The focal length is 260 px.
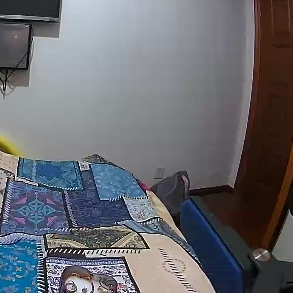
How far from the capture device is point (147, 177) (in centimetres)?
207.4

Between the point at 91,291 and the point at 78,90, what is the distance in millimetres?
1422

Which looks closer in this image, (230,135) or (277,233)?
(277,233)

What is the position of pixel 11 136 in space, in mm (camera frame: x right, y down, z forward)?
(-859, -58, 1507)

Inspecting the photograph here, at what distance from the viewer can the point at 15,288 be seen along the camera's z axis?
14.91 inches

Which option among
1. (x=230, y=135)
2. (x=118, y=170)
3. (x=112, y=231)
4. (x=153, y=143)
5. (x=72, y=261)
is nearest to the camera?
(x=72, y=261)

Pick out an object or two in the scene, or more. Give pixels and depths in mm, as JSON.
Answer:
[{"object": "purple heart-shaped jewelry box", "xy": [88, 291], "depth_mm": 398}]

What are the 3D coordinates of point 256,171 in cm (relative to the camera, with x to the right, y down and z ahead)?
(99.4, 23.0, 216.9)

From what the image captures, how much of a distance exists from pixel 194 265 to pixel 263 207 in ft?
5.798

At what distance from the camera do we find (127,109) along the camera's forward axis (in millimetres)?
1823

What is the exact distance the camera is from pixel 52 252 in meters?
0.493

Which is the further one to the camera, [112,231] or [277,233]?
[277,233]

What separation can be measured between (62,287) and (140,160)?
1624 mm

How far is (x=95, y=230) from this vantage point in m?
0.705

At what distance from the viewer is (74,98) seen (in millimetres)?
1633

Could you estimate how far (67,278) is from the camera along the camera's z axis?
1.350ft

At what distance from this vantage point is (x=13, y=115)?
148.1 cm

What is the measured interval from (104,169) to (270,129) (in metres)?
1.593
